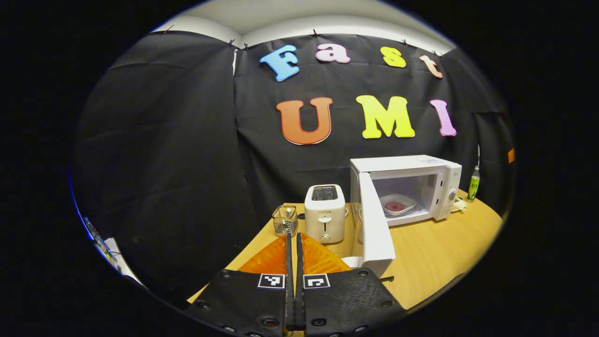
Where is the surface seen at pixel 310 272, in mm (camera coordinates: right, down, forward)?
(8, 76, 76)

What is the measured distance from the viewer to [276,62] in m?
0.707

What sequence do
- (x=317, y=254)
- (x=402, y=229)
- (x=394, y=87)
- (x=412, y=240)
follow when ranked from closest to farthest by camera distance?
(x=317, y=254) < (x=412, y=240) < (x=402, y=229) < (x=394, y=87)

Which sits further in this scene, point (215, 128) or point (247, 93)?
point (247, 93)

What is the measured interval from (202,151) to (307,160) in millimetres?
537

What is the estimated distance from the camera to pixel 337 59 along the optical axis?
0.662 meters

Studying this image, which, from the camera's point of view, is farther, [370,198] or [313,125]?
[313,125]

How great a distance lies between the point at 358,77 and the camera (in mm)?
670

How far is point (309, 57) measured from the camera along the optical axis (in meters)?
0.681

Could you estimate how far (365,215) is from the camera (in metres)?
0.184

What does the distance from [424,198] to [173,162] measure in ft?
3.395

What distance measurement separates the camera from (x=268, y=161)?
800mm

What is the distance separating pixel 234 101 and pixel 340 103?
627 mm

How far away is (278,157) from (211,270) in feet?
2.887

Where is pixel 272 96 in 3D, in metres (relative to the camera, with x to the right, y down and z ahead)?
(-0.147, -0.480, 0.750)

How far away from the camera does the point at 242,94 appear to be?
2.487 feet

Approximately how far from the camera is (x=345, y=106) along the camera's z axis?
71.6 centimetres

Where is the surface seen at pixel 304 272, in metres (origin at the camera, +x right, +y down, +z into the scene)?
(0.005, 0.076, 0.076)

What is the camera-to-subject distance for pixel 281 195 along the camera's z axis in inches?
33.53

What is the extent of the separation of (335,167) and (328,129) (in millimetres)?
231

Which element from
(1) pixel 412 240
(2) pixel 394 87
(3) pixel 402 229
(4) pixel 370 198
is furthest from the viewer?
(2) pixel 394 87

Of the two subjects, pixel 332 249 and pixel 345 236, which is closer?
pixel 332 249

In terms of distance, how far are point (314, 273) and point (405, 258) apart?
38.6 centimetres
